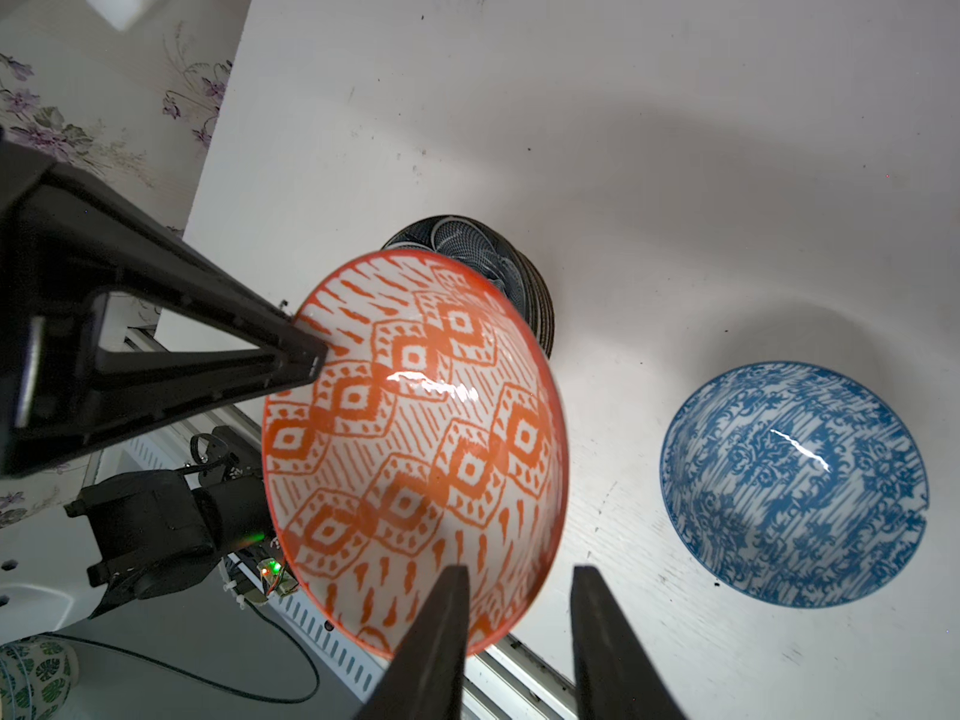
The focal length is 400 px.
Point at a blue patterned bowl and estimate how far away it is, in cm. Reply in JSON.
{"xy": [794, 481], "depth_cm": 24.3}
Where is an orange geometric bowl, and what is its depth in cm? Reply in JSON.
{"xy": [418, 448], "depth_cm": 16.3}
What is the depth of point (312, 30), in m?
0.414
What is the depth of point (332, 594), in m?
0.139
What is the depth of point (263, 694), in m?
0.418
